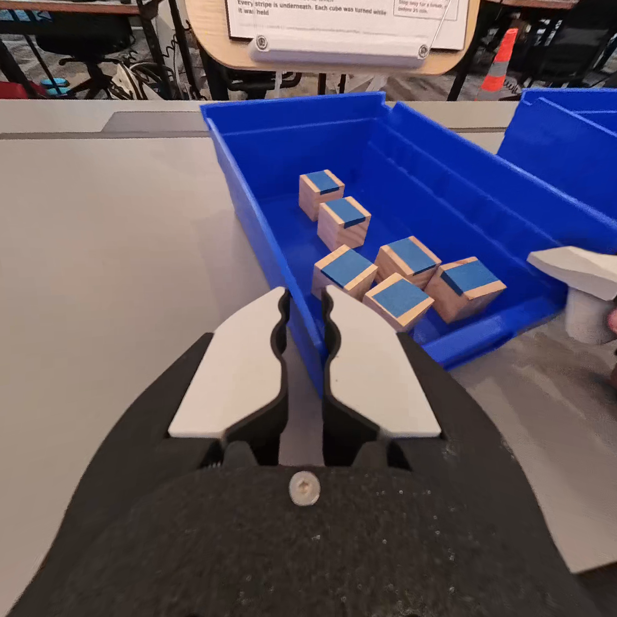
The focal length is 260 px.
- depth to the spot at (491,239): 9.0 inches
- range to the spot at (266,318): 4.0 inches
- the spot at (161,431) z distance from camera: 2.5 inches
- farther from viewpoint the spot at (395,440) vs the spot at (94,349): the spot at (94,349)
- camera-to-spot at (254,376) distance: 3.0 inches
- the spot at (83,88) z distance from camera: 84.8 inches
